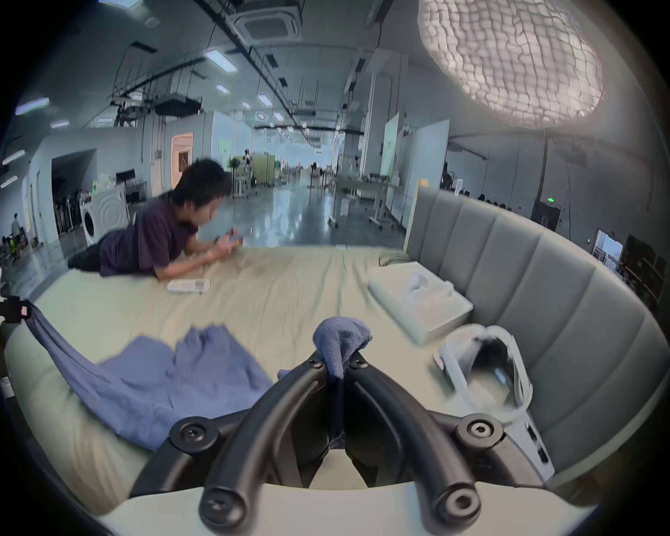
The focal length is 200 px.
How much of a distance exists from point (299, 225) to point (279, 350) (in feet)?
8.84

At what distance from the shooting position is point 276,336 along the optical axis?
0.43m

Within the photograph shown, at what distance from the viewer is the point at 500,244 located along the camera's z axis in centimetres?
39.7

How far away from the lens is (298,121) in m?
5.56

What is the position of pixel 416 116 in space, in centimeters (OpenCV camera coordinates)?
(243.2, -454.4, 448.7)

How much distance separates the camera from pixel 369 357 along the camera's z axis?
1.306 feet

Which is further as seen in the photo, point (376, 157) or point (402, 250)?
point (376, 157)

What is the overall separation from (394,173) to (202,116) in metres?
6.56

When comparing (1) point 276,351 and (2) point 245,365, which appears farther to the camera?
(1) point 276,351

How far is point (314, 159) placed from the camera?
6.11 m

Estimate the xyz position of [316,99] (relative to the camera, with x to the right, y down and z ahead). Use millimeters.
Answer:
(-620, -5785, 5183)

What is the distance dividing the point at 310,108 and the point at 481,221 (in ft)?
24.13

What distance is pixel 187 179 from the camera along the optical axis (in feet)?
1.68

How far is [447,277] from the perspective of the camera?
0.63 meters

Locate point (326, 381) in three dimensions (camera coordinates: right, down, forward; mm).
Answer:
(-4, 51, 81)

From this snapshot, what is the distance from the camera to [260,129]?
543.9 cm

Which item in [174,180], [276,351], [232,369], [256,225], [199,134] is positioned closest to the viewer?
[232,369]

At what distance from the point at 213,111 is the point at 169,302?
7.50 m

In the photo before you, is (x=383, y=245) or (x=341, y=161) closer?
(x=383, y=245)

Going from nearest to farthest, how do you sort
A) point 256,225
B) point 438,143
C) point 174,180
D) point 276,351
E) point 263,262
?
point 276,351, point 263,262, point 438,143, point 256,225, point 174,180

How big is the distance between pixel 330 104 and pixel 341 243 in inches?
240.66

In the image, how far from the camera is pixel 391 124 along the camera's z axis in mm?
3230

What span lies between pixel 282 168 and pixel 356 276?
6494 millimetres
